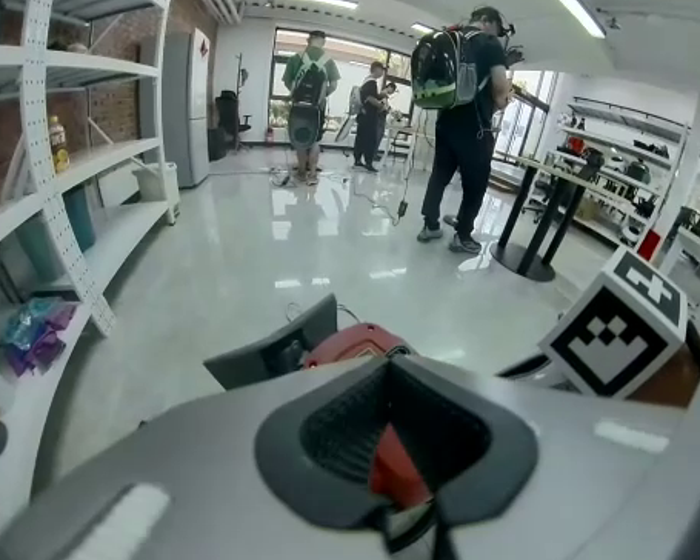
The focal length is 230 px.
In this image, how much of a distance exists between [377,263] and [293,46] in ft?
17.282

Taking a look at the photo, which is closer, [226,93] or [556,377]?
[556,377]

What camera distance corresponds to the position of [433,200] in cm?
146.2

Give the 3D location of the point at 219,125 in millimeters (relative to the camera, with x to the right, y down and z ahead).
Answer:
(-2670, -2886, 3772)

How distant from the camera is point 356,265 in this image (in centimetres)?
131.2

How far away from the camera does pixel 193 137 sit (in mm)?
1838

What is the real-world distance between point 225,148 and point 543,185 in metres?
5.061

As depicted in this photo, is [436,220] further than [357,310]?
Yes

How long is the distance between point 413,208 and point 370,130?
6.124ft

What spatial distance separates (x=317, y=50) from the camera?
1.832 m

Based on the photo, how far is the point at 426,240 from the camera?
1602mm

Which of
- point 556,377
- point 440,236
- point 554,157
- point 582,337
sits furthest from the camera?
point 554,157

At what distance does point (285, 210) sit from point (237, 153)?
9.639 ft

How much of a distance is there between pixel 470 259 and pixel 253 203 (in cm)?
178.6

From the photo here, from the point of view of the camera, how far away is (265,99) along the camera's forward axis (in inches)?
153.41

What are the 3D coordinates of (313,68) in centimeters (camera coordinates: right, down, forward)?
(-48.1, -219.0, 189.4)

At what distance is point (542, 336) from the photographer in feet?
3.017

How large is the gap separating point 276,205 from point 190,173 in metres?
1.056

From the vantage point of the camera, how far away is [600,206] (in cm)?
224.0

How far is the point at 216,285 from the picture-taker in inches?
42.86

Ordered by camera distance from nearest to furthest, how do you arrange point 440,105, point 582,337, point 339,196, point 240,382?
point 582,337
point 240,382
point 440,105
point 339,196

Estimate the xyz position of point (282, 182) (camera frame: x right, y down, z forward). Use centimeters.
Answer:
(-74.4, -101.6, 234.3)

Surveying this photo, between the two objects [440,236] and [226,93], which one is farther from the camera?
[226,93]
